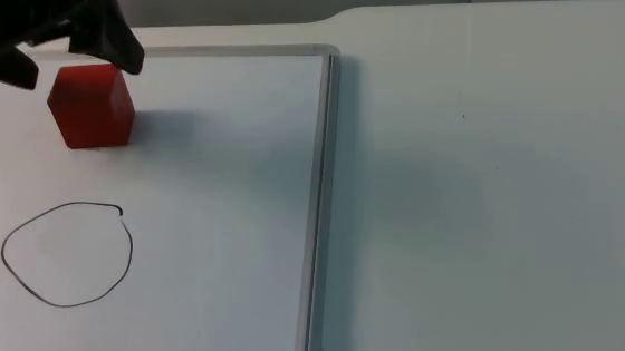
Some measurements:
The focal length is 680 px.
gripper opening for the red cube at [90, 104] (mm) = 65
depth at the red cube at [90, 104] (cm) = 54.4
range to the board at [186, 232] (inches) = 20.1
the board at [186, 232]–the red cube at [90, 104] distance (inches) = 5.4
